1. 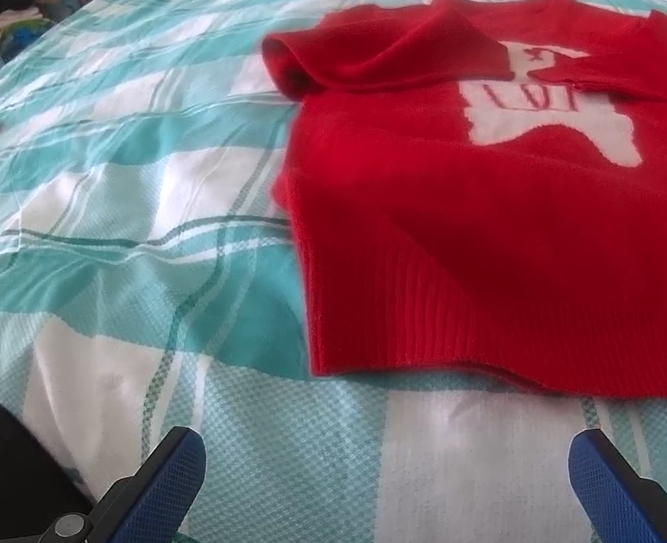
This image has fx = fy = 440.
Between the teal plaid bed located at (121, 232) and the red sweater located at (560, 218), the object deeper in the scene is the teal plaid bed.
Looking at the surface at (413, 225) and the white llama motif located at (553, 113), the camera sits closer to the surface at (413, 225).
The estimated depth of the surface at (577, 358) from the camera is 0.14 m.
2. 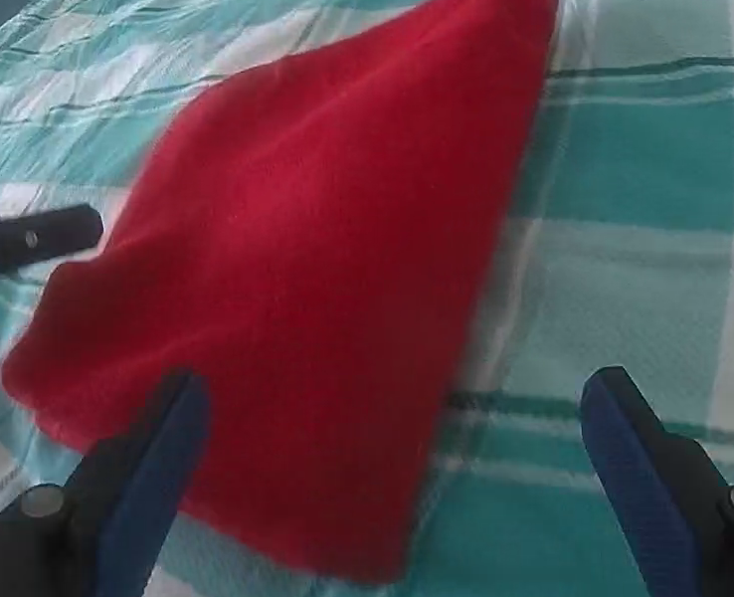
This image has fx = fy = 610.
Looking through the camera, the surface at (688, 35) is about 0.24 m away.
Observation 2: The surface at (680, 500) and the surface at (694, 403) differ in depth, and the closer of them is the surface at (680, 500).
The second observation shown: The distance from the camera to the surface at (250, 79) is 0.30 m.
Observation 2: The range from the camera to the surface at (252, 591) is 0.17 m.
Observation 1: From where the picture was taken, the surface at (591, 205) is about 0.18 m away.
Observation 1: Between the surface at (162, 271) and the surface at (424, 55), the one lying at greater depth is the surface at (424, 55).
